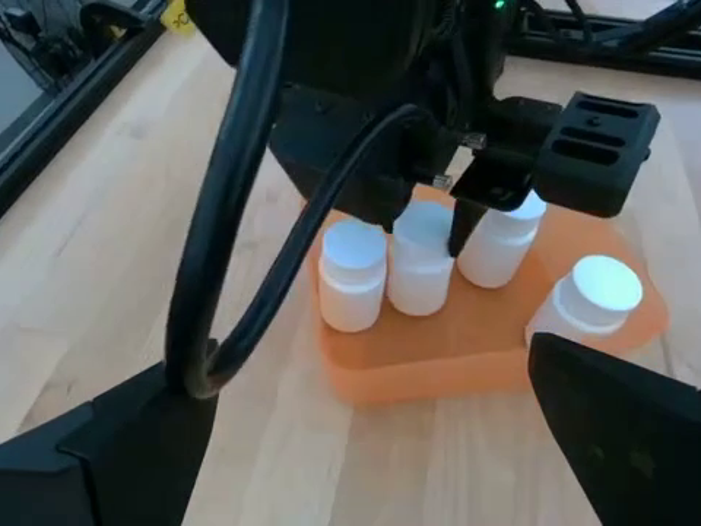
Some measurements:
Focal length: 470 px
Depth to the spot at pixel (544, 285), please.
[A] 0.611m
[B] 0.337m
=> B
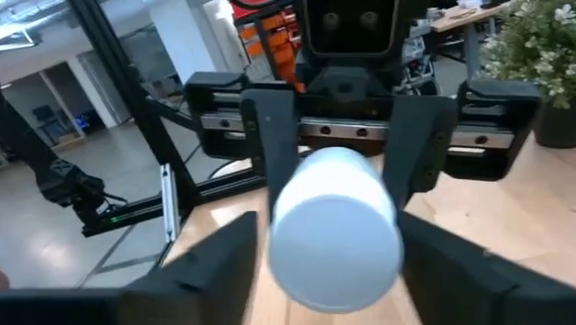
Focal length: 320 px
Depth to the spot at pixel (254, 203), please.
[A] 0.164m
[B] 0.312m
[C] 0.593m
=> C
